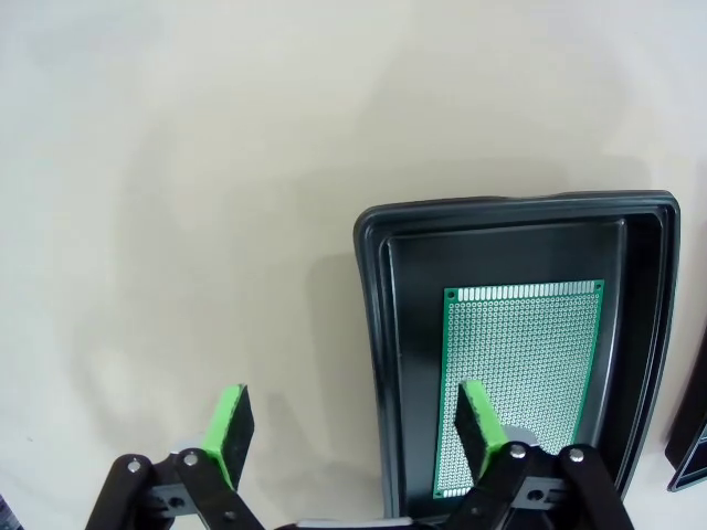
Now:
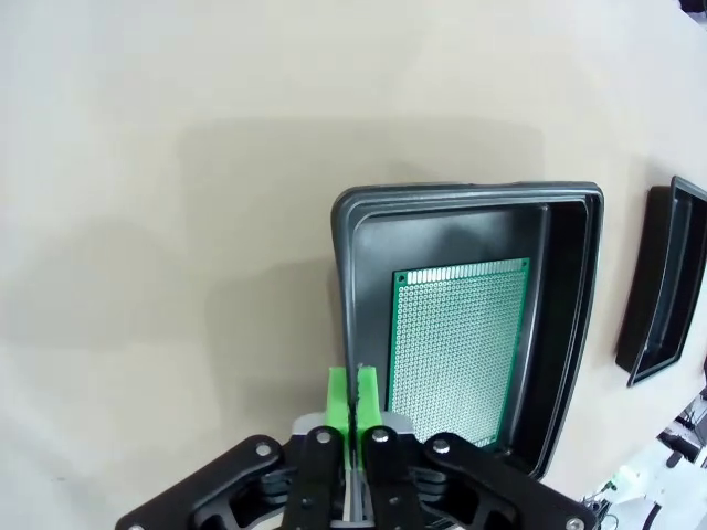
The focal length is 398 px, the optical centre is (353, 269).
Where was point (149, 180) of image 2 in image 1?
[65, 207]
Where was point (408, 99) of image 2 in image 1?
[293, 104]
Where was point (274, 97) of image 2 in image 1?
[151, 124]
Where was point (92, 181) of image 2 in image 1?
[33, 207]
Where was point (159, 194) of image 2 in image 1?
[72, 219]
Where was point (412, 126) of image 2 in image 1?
[299, 135]
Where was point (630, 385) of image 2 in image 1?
[672, 488]
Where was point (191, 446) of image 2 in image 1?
[115, 442]
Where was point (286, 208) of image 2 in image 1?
[165, 233]
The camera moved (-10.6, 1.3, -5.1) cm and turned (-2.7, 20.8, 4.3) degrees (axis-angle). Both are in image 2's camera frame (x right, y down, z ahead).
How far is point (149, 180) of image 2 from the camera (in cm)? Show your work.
Same point in image 1: (65, 207)
Lens distortion: too large to triangulate
Estimated depth: about 14.7 cm
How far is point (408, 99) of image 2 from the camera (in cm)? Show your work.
Same point in image 1: (293, 104)
Lens distortion: too large to triangulate
Estimated depth: about 17.8 cm
